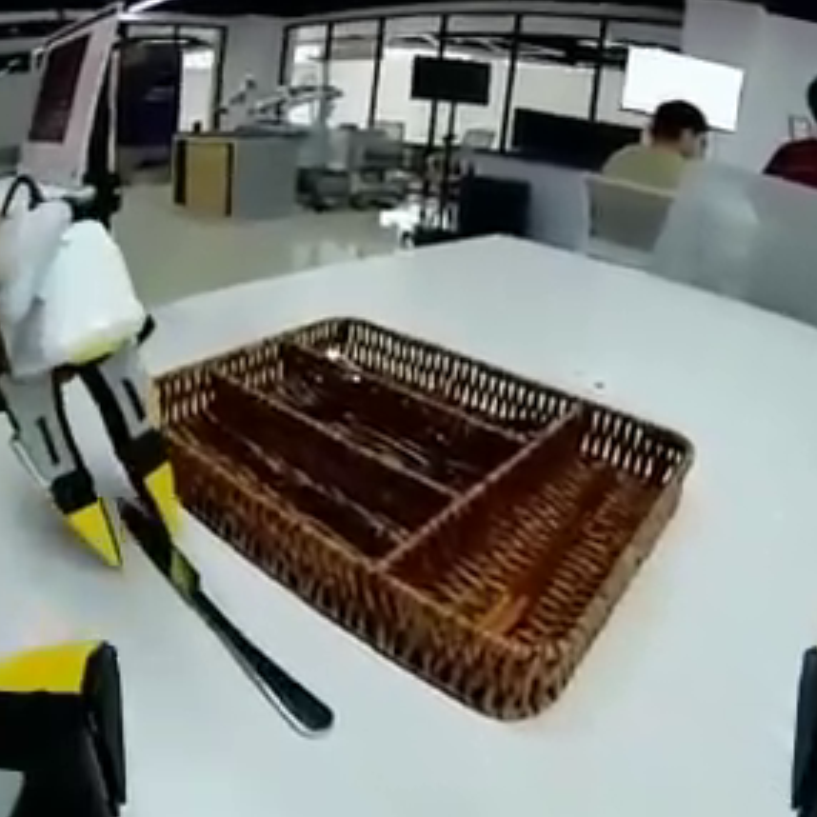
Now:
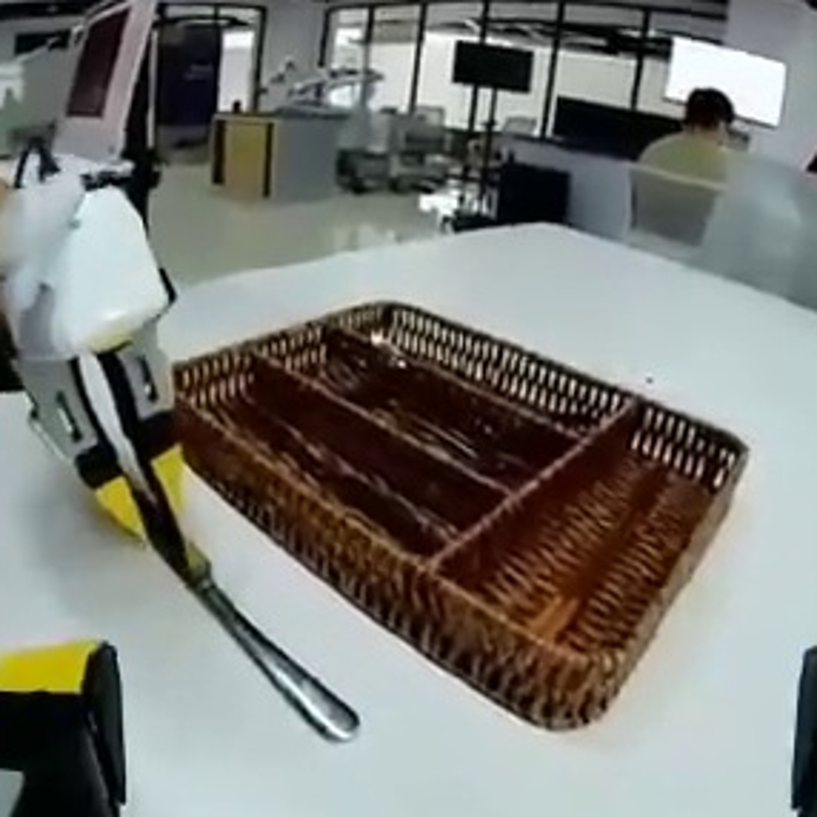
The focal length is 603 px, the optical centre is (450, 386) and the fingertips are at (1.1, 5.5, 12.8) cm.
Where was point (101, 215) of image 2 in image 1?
[86, 231]
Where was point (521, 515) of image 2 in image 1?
[469, 517]
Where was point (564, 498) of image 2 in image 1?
[513, 500]
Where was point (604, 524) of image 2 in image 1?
[552, 523]
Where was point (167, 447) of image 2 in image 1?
[159, 462]
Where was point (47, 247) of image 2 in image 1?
[39, 260]
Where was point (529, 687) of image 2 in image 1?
[480, 679]
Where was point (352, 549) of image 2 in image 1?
[308, 554]
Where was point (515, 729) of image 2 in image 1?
[469, 720]
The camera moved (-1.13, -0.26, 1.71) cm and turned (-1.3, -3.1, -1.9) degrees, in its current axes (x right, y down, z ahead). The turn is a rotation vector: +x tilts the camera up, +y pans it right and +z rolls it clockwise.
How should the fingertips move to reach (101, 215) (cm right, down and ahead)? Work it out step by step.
Same point in image 1: (86, 231)
Lens distortion: too large to triangulate
Depth by eye ~ 21.6 cm
Right of the camera ~ -14.7 cm
Down from the camera ~ -7.2 cm
From the fingertips = (right, down, depth) - fingertips = (-14.7, -7.2, 21.6) - (1.1, 5.5, 12.8) = (-15.8, -12.7, 8.8) cm
If I closed now, would that point be between the fingertips? no
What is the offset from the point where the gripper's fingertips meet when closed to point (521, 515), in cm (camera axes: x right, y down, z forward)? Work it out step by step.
Same point in image 1: (469, 517)
Lens distortion: small
With the camera's turn undone = (469, 517) rotated by (1.3, 3.1, 1.9) degrees = (497, 504)
Shift in x = 497 - 521 = -24 px
Pixels from centre = 497 - 450 = 47 px
Depth = (focal length * move right - pixels from centre * move ahead) / shift = (603 * (-1.13) - 47 * 1.71) / (-24) = (-681.39 - 80.37) / (-24) = -761.76 / (-24) = 31.7 cm
Right of the camera = (x - centre x) * depth / focal length = (521 - 450) * 31.7 / 603 = 3.7 cm
Down from the camera = (y - centre y) * depth / focal length = (515 - 386) * 31.7 / 603 = 6.8 cm
From the fingertips = (right, down, depth) - fingertips = (3.7, 6.8, 31.7) - (1.1, 5.5, 12.8) = (2.6, 1.3, 18.9) cm
If I closed now, would that point be between the fingertips? no
